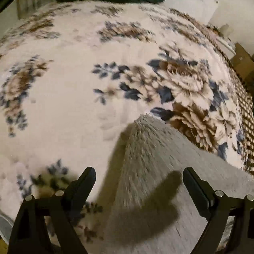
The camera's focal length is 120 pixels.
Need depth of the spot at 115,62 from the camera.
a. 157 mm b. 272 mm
b
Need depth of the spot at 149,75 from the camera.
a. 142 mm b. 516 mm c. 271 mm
c
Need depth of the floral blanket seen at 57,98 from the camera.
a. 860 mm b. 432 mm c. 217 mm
c
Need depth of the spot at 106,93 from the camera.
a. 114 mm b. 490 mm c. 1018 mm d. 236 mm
d
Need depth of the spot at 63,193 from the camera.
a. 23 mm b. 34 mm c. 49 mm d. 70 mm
d
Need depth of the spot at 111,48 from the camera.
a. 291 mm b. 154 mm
a
